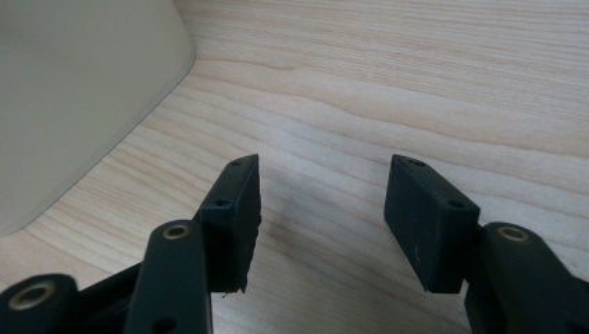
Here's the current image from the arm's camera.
dist the surface at (20, 235) to the surface at (274, 142) - 123 mm
the surface at (20, 235) observed depth - 136 mm
the surface at (154, 219) depth from viewpoint - 127 mm
